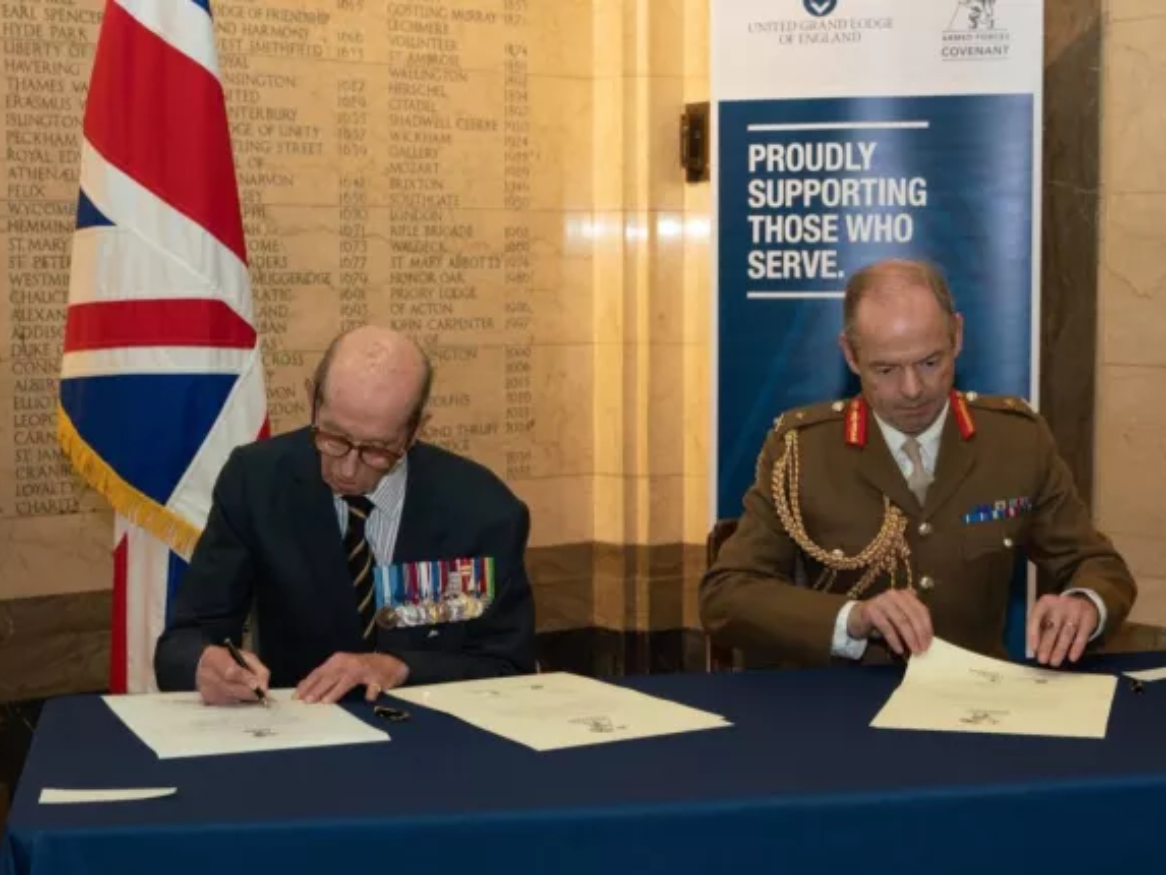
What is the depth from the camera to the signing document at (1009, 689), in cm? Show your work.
Edges: (899, 682), (1115, 695)
Physical size across the line of sight ≈ 31.6 cm
Size in the image = √((1115 - 899)² + (695 - 682)²) = 216 px
Focal length ≈ 1860 px
Distance = focal length × physical size / size in the image = 1860 × 31.6 / 216 = 272.1 cm
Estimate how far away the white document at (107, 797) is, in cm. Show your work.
Edges: (38, 796), (172, 795)
Physical size across the line of sight ≈ 15.2 cm
Size in the image = √((172 - 38)² + (796 - 795)²) = 134 px
Distance = focal length × physical size / size in the image = 1860 × 15.2 / 134 = 211.0 cm
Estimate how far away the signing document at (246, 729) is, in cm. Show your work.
Edges: (102, 699), (389, 739)
Physical size across the line of sight ≈ 38.3 cm
Size in the image = √((389 - 102)² + (739 - 699)²) = 290 px
Distance = focal length × physical size / size in the image = 1860 × 38.3 / 290 = 245.6 cm
